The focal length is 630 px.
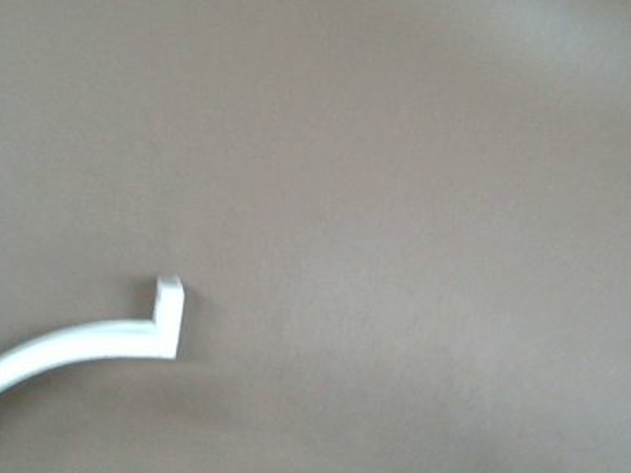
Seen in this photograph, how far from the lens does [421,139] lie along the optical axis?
281 millimetres

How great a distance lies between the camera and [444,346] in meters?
0.28

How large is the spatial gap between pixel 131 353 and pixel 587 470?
219mm

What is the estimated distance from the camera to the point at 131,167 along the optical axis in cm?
24.8

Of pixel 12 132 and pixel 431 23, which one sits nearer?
pixel 12 132

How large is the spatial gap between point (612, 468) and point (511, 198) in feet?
0.47

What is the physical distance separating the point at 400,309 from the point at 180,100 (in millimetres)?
125

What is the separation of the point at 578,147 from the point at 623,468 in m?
0.16

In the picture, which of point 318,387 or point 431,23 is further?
point 431,23

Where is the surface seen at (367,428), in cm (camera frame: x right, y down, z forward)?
(2.2, 8.2, 26.5)

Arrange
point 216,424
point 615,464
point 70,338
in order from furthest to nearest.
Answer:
point 615,464
point 216,424
point 70,338

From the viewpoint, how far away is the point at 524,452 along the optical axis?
0.28m

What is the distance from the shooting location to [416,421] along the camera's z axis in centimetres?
27.1

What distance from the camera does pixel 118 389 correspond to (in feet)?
0.79

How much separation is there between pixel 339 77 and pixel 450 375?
0.455ft

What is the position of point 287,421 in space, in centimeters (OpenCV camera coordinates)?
(-1.1, 7.6, 25.7)

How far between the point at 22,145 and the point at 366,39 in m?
0.14

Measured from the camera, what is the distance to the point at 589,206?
30.1cm

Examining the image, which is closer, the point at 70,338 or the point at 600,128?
the point at 70,338

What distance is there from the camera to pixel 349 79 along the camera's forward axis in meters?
0.27

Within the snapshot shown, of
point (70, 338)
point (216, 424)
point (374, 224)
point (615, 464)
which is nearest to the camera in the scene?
point (70, 338)

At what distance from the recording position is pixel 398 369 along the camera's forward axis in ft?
0.89

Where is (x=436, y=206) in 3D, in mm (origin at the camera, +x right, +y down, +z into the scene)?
(54, -13, 281)
